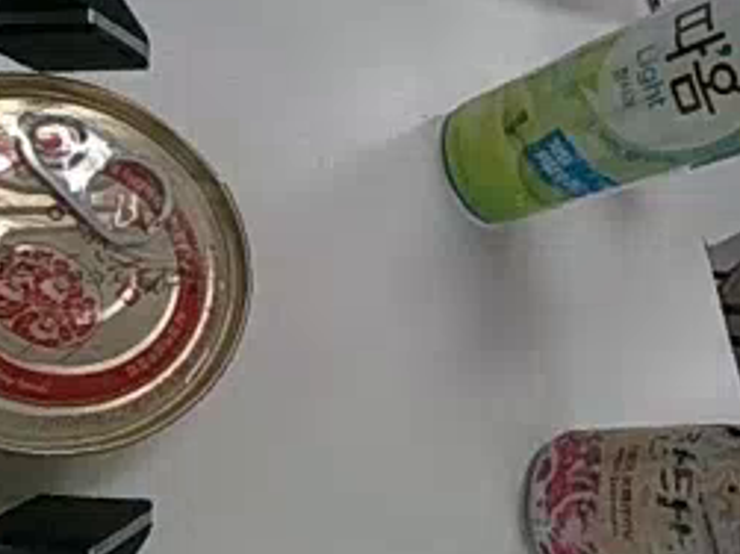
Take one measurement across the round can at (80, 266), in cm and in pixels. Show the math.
Physical size ≈ 7.6 cm
Opposite edges: (79, 83), (83, 451)
Size in pixels = √((83 - 79)² + (451 - 83)²) = 368 px
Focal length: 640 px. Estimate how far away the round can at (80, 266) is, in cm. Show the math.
Distance from the camera = focal length · physical size / size in pixels = 640 · 7.6 / 368 = 13.2 cm
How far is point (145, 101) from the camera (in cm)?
17.6
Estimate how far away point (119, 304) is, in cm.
13.4
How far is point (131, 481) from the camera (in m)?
0.154
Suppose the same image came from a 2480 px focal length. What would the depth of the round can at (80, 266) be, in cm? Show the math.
Distance from the camera = focal length · physical size / size in pixels = 2480 · 7.6 / 368 = 51.2 cm
